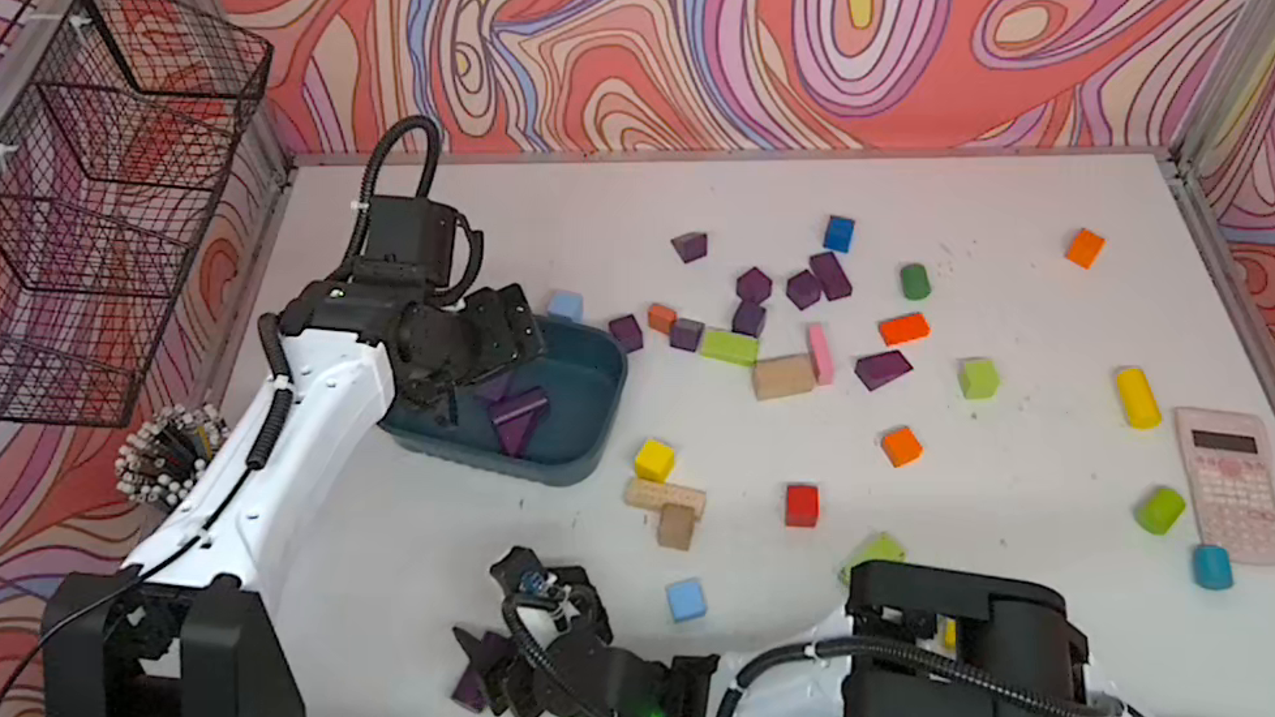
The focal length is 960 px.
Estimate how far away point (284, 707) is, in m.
0.457
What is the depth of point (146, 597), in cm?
44.1
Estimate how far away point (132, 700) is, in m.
0.446
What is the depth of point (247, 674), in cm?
42.0
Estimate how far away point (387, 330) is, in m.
0.582
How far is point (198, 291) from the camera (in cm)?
109.0
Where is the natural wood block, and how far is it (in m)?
(775, 378), 1.010 m
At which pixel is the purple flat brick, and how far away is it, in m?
(875, 370), 1.018 m
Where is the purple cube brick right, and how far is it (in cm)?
(833, 279), 109.6 cm
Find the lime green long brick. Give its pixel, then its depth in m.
(734, 347), 1.043 m
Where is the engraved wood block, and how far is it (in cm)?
(647, 494), 92.2 cm
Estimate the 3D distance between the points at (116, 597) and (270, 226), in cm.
86.8
